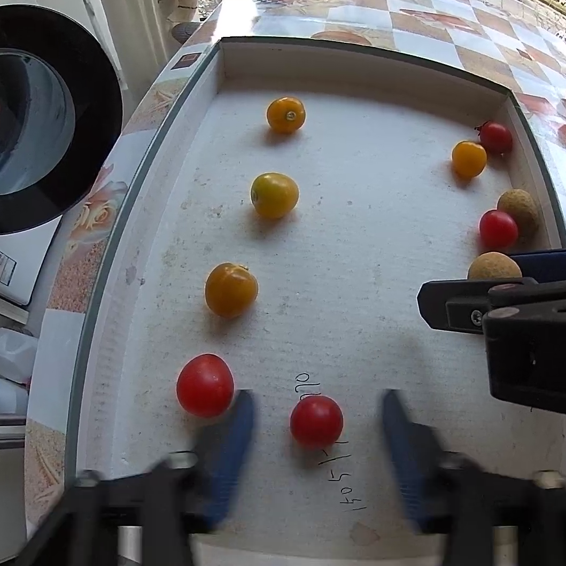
### Starting at the red cherry tomato @ column 316, row 421 in the picture, would you move down or up to reach the white foam tray @ column 368, row 71?
A: up
B: down
A: up

### Is the red cherry tomato @ column 316, row 421 narrow enough for a 8 mm grip?
A: Yes
B: No
B: No

### hey, quick one: if someone slid the red cherry tomato @ column 316, row 421 over to the white foam tray @ column 368, row 71, would it be getting closer to the camera or farther from it?
A: closer
B: farther
B: farther

### Would the white foam tray @ column 368, row 71 have to shift to the right or to the left to be centred horizontally in the shot?
A: left
B: right
A: left

